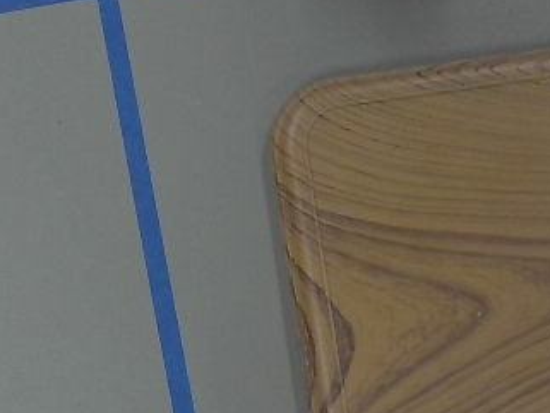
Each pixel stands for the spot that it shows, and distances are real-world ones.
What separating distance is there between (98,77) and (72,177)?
0.050 meters

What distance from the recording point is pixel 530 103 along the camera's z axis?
0.390m

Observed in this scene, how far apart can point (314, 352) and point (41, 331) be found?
12.9 centimetres

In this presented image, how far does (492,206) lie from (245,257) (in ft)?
0.387

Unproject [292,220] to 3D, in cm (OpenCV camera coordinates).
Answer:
(0.8, 0.6, 37.9)

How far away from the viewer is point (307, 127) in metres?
0.376

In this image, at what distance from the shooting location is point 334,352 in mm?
380

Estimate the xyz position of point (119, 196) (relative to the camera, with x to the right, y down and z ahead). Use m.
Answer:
(-0.075, -0.005, 0.377)

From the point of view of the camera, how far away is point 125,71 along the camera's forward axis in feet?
1.231

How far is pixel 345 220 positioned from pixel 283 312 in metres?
0.054

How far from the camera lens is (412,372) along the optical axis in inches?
15.20

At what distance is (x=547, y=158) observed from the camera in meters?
0.392

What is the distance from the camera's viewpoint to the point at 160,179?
37.9 centimetres

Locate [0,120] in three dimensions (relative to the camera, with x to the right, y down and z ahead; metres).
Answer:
(-0.131, -0.041, 0.367)

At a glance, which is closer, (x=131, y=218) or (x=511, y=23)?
(x=131, y=218)

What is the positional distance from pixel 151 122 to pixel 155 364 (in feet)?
0.379

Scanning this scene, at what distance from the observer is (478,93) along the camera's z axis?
1.268 ft

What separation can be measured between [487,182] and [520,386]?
9.6cm

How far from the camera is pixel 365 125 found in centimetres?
38.0

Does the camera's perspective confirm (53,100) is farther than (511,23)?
No
